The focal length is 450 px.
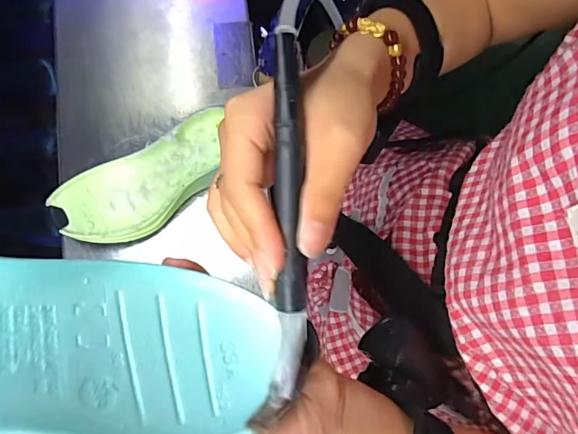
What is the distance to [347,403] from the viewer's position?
225 millimetres

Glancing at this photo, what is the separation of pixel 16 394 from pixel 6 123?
595mm

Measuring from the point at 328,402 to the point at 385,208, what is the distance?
23.0 centimetres

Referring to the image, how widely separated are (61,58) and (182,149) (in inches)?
8.22

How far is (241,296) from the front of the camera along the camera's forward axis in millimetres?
231

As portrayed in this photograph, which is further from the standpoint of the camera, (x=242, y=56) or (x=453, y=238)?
(x=242, y=56)

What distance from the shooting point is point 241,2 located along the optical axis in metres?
0.560

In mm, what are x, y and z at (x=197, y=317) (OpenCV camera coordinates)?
(-45, 50, 222)

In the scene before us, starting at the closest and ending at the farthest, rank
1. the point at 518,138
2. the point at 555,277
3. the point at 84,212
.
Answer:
1. the point at 555,277
2. the point at 518,138
3. the point at 84,212

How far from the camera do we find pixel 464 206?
1.046 ft

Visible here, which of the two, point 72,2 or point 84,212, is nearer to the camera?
point 84,212

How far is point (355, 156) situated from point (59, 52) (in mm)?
508

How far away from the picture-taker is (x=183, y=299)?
0.223m

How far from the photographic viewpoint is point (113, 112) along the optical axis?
0.538 metres

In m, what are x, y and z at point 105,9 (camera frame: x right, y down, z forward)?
(-0.233, -0.263, 0.567)

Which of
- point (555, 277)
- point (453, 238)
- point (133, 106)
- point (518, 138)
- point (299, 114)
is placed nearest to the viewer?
point (299, 114)

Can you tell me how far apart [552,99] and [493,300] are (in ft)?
0.366

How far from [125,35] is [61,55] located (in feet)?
0.268

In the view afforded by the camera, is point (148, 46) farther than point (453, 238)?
Yes

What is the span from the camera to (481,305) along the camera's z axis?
0.257m

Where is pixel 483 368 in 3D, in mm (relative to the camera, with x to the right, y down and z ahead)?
(125, 98, 288)

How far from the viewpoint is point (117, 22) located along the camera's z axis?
1.843ft

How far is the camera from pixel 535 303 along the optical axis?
8.77 inches
